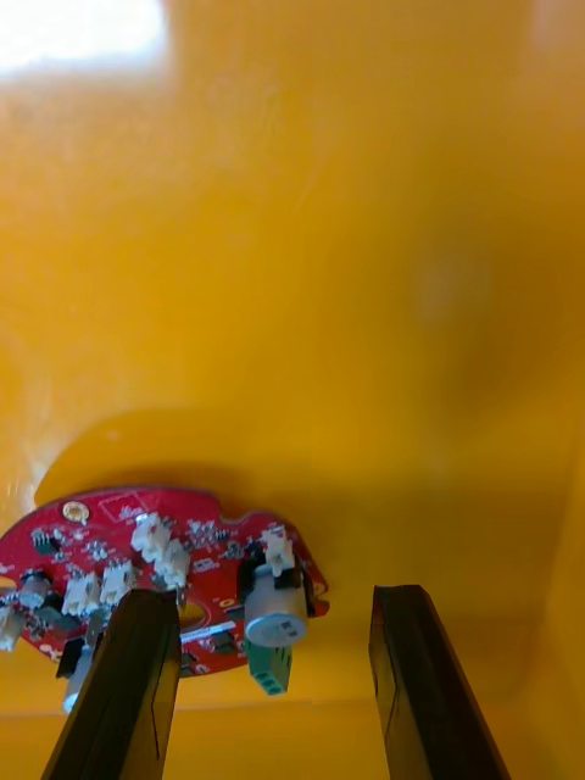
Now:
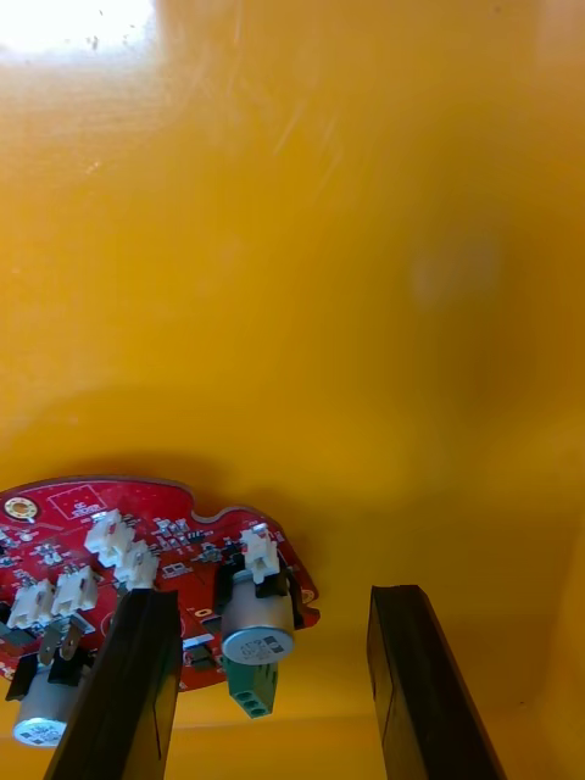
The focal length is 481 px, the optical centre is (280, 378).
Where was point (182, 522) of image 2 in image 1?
[211, 523]
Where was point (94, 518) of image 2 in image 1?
[137, 520]
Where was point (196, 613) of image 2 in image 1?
[221, 603]
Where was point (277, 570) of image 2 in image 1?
[292, 565]
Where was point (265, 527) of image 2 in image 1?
[282, 528]
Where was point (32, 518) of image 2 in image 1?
[84, 520]
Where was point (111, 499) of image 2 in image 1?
[152, 504]
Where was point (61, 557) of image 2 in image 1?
[107, 553]
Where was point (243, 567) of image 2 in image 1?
[263, 562]
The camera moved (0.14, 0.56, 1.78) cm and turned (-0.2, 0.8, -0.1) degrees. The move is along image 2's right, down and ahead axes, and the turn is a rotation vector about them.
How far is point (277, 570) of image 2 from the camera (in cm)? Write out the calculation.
Match in image 1: (292, 565)
Lens distortion: small
Without the rotation = (292, 565) rotated by (0.2, -0.8, 0.1) degrees = (285, 563)
Disparity in x = 285 - 277 = 8 px, too small to triangulate
Depth ≈ 11.0 cm
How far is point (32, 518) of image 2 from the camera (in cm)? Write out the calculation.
Match in image 1: (84, 520)
Lens distortion: small
Without the rotation = (84, 520) rotated by (0.2, -0.8, 0.1) degrees = (76, 519)
Disparity in x = 76 - 32 = 44 px
Pixels from centre = 76 - 280 = -204 px
Depth = (focal length * move right - pixels from centre * move ahead) / disparity = (481 * 0.14 - (-204) * 1.78) / 44 = (67.34 - (-363.12)) / 44 = 430.46 / 44 = 9.8 cm
